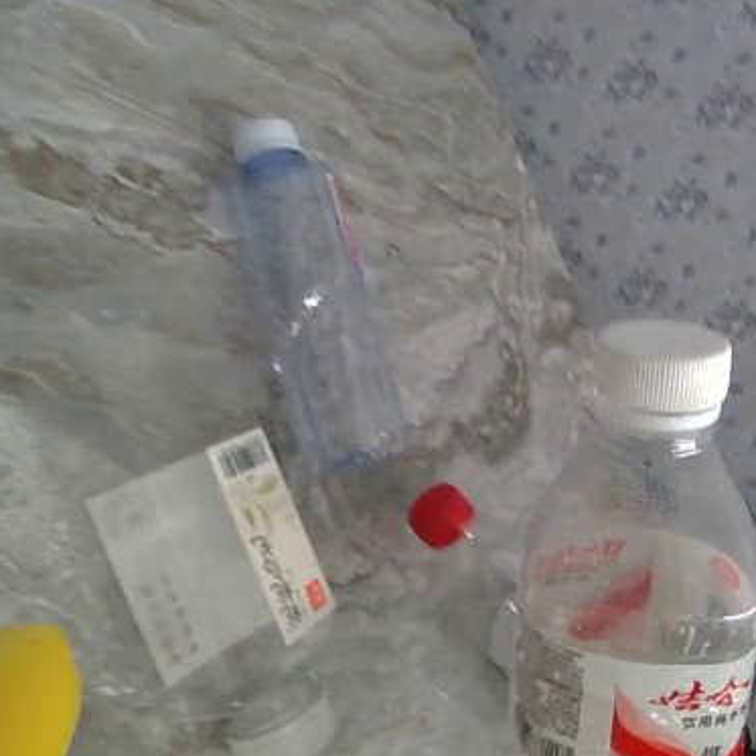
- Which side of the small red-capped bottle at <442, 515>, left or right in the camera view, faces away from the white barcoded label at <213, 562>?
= right
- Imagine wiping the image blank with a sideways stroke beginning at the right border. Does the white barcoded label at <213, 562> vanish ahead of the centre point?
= no
